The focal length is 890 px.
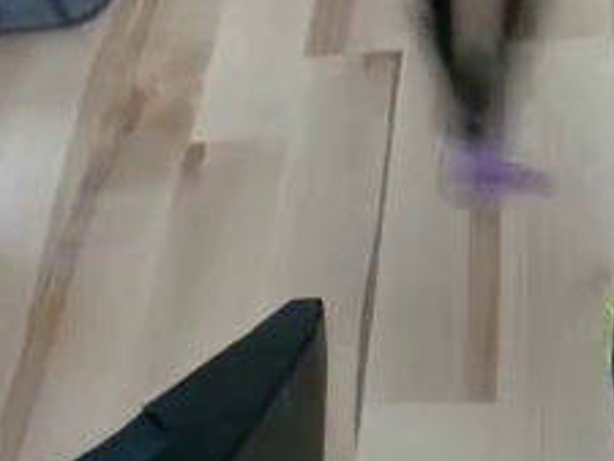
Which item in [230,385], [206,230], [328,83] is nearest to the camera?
[230,385]

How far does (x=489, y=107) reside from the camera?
0.696 ft

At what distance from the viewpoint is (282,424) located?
81mm

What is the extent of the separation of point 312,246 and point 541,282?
0.278 ft

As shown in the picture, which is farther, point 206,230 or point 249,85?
point 249,85

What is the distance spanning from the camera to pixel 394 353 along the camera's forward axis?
11.68 inches

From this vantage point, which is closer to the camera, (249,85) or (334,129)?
(334,129)

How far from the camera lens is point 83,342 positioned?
334mm

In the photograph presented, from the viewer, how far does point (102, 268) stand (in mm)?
349

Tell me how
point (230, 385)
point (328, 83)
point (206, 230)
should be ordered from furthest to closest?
point (328, 83), point (206, 230), point (230, 385)

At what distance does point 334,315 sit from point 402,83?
0.346ft

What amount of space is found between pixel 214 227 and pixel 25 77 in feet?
0.465

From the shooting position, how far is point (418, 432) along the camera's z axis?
28.0 cm

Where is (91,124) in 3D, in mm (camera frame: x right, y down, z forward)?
(-93, -47, 394)

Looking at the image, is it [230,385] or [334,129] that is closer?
[230,385]

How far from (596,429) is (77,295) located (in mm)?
196

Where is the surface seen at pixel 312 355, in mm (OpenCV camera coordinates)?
(1, 13, 92)

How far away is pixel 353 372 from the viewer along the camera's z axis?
0.975 ft

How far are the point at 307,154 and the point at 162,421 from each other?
28.1 centimetres

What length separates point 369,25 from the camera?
38.1 cm

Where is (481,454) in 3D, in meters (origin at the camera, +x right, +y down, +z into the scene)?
(0.054, 0.068, 0.271)

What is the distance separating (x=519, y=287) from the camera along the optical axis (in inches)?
11.64

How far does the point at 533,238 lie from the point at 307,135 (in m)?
0.103
